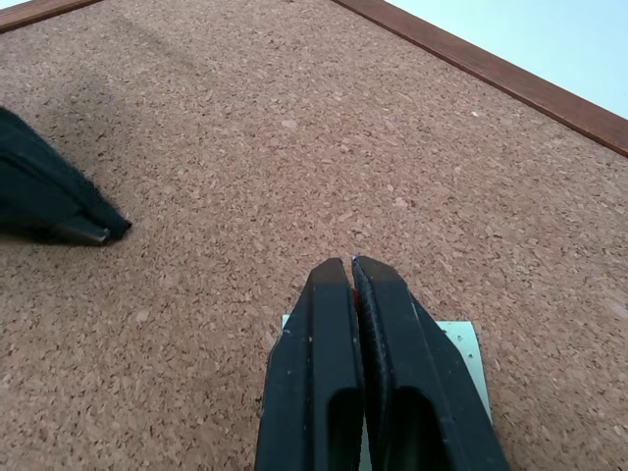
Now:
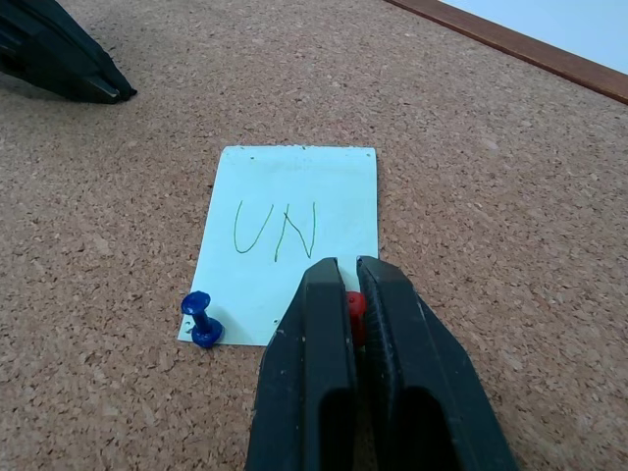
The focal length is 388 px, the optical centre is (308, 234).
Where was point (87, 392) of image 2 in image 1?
out of view
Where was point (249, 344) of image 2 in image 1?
out of view
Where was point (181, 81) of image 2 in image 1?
[196, 197]
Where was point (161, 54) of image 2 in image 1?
[166, 147]
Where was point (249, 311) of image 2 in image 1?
out of view
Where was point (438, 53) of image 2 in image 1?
[519, 145]
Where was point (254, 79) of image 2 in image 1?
[294, 193]
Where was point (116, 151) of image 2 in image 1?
[120, 331]
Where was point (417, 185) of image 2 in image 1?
[540, 391]
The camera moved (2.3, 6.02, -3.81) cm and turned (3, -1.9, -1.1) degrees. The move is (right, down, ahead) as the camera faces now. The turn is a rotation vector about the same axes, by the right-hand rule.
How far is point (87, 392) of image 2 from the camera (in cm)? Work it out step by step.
In image 1: out of view, so can't triangulate
Depth by eye ≈ 8.8 cm
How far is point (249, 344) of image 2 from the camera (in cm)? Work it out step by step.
In image 1: out of view, so can't triangulate
Depth by eye ≈ 9.5 cm
